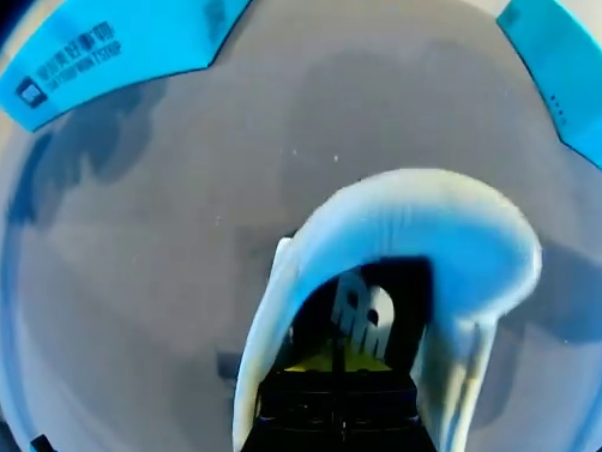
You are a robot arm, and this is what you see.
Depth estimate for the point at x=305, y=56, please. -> 18.8 centimeters.
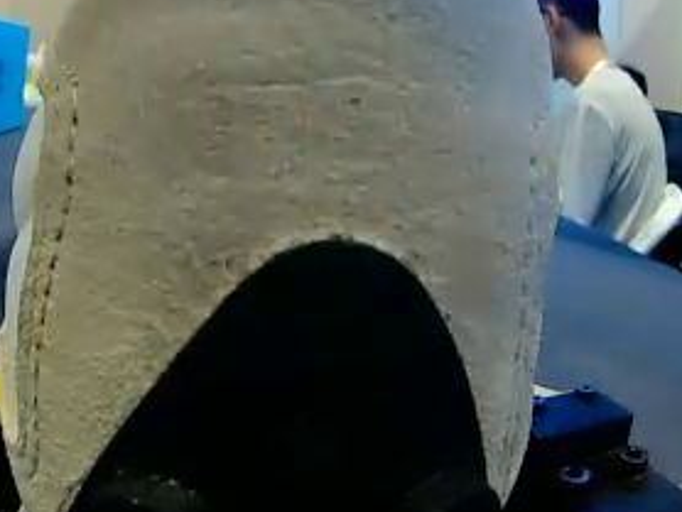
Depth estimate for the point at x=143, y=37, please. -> 5.7 centimeters.
